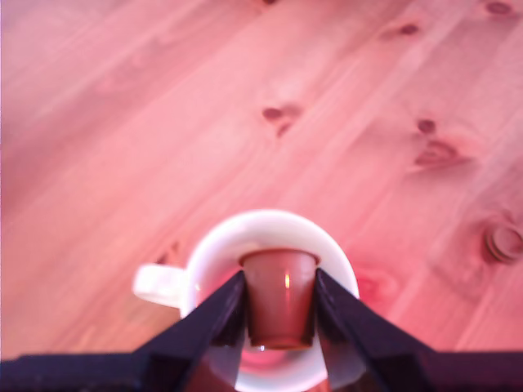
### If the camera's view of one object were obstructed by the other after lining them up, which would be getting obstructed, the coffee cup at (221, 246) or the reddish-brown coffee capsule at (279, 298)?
The coffee cup

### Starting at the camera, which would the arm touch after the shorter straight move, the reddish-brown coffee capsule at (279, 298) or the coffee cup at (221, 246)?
The reddish-brown coffee capsule

